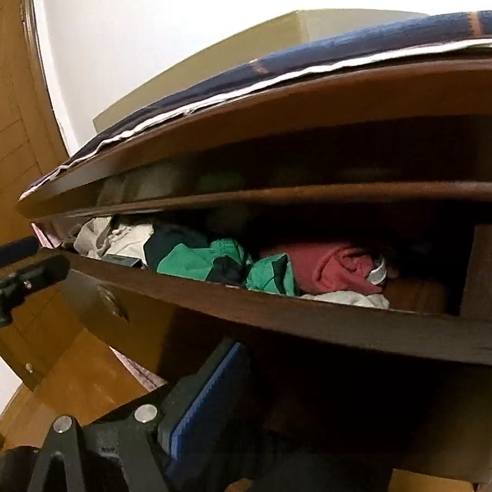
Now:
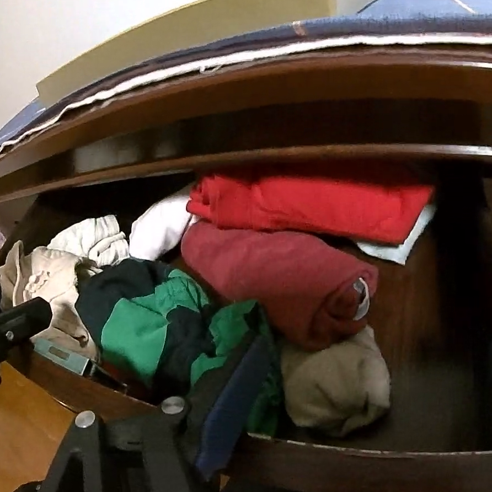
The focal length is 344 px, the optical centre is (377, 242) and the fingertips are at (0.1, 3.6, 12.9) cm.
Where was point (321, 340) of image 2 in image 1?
[330, 281]
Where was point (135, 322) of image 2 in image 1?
[187, 261]
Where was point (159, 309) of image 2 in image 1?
[208, 257]
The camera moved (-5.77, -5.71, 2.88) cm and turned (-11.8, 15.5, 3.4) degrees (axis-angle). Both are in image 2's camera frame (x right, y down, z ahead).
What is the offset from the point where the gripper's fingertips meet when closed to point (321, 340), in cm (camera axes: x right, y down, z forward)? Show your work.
In image 1: (330, 281)
Lens distortion: small
Corrected for the turn = (330, 281) rotated by (11.8, -15.5, -3.4) degrees = (230, 216)
Disparity in y = 216 − 340 = -124 px
Pixels from centre = 216 − 242 = -26 px
Depth = (focal length × move down − pixels from centre × move ahead) ÷ disparity = (344 × (-5.71) − (-26) × 2.88) ÷ (-124) = (-1964.24 − (-74.88)) ÷ (-124) = -1889.36 ÷ (-124) = 15.2 cm
Right of the camera ≈ -2.6 cm
Down from the camera ≈ 4.5 cm
From the fingertips = (right, down, depth) − fingertips = (-2.6, 4.5, 15.2) − (0.1, 3.6, 12.9) = (-2.7, 0.9, 2.3) cm
Between the fingers? no
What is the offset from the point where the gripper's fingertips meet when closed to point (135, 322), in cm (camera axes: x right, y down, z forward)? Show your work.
In image 1: (187, 261)
Lens distortion: too large to triangulate
Depth by eye ≈ 13.7 cm
Right of the camera ≈ -12.1 cm
Down from the camera ≈ 4.0 cm
From the fingertips = (right, down, depth) − fingertips = (-12.1, 4.0, 13.7) − (0.1, 3.6, 12.9) = (-12.2, 0.4, 0.8) cm
Between the fingers? no
